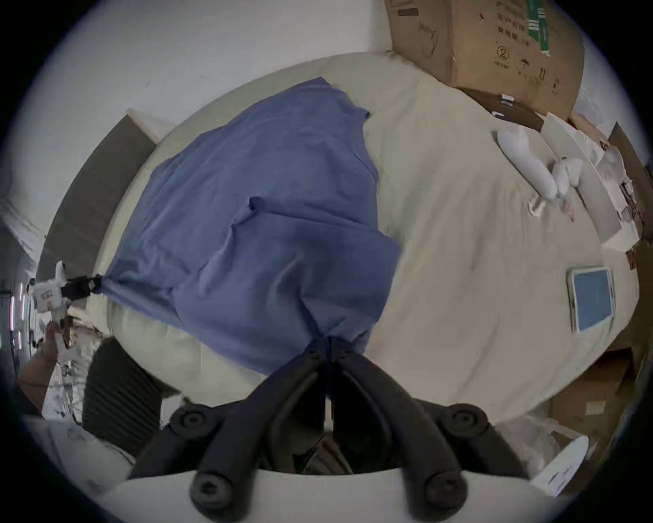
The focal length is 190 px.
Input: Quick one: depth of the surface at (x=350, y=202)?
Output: 7.5 inches
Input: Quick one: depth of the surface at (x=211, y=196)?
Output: 9.9 inches
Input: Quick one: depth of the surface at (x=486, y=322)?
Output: 4.8 inches
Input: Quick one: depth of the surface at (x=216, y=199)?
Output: 9.7 inches
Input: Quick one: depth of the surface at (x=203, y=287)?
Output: 7.7 inches
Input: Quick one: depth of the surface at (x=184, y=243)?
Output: 9.1 inches
